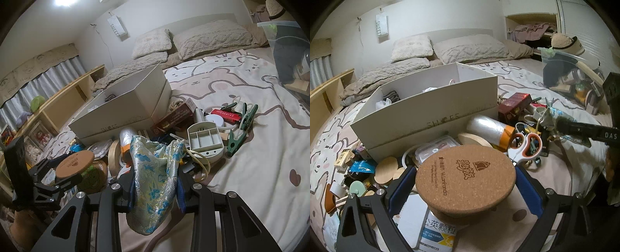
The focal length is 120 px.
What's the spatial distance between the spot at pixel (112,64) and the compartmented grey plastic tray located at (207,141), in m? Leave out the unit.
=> 1.587
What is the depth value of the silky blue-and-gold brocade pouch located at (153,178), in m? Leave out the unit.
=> 0.095
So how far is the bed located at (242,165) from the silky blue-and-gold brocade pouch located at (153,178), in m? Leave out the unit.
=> 0.126
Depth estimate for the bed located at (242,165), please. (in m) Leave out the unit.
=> 0.130
